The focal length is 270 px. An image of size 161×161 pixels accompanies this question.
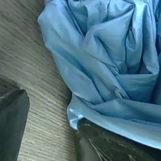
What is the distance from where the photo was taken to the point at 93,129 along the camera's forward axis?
6.34 inches

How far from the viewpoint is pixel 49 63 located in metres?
0.163

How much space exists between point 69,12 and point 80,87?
1.59 inches

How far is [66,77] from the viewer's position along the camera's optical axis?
0.148 meters

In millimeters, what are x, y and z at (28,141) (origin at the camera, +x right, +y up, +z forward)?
(-32, -38, 174)

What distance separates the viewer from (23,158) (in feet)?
0.581

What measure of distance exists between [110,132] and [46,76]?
5.1cm

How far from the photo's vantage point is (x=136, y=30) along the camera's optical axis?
121mm

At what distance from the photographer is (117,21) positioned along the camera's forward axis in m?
0.120

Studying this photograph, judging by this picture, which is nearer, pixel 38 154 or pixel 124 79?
pixel 124 79

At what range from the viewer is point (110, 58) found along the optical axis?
5.14 inches

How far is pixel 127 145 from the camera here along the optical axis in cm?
15.4

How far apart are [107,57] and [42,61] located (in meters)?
0.046

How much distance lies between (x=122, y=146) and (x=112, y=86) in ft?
0.142

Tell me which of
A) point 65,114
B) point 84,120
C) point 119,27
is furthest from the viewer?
point 65,114

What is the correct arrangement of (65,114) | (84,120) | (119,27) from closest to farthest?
(119,27) → (84,120) → (65,114)

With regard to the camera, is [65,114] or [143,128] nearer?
[143,128]

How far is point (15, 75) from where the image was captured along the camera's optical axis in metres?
0.151

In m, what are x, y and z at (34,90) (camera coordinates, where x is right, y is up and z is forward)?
(-0.027, -0.006, 0.163)

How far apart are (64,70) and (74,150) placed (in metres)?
0.086

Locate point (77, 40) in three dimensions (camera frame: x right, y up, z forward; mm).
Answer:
(-1, 20, 130)
